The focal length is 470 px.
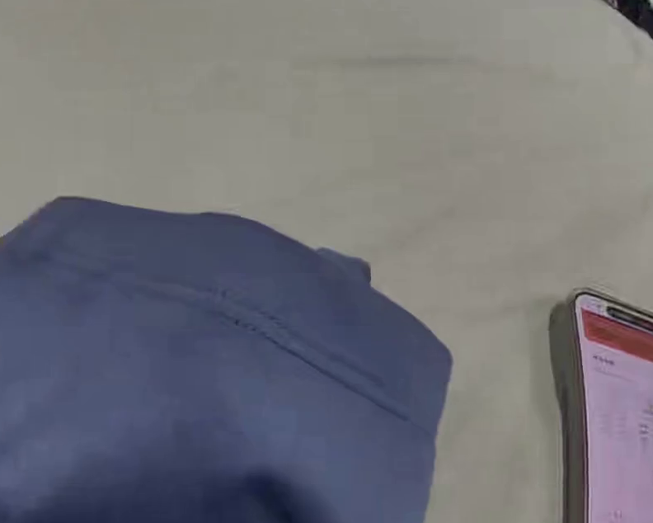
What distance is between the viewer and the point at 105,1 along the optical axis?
0.369m

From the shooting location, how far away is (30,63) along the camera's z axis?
0.916ft

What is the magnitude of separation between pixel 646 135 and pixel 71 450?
47.3 centimetres

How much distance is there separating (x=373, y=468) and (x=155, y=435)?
3.34 inches

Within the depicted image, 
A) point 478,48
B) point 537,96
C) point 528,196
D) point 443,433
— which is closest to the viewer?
point 443,433

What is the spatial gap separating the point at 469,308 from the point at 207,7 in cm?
32.9

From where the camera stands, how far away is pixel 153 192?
197 millimetres

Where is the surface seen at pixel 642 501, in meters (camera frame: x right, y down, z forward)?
(0.121, 0.078, 0.134)

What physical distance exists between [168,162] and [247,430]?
0.423 ft

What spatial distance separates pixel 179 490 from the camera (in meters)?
0.149

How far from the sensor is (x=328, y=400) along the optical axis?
0.178m

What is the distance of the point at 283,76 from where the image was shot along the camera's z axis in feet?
0.919

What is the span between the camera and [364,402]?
0.600 feet

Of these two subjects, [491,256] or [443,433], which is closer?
[443,433]

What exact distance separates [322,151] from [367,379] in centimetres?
11.2

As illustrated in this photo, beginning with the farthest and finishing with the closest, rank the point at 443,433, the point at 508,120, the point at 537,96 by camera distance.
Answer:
the point at 537,96 → the point at 508,120 → the point at 443,433

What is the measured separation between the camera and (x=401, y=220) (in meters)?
0.207

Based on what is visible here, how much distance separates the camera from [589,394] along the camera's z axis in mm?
157

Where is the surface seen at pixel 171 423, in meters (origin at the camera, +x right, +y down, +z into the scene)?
(-0.058, 0.059, 0.160)

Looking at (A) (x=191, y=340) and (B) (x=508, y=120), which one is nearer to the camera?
(A) (x=191, y=340)

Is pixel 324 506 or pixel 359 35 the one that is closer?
pixel 324 506

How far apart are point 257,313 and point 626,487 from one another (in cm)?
16.3

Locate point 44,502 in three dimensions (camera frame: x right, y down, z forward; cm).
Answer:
(-10.5, 8.5, 13.5)
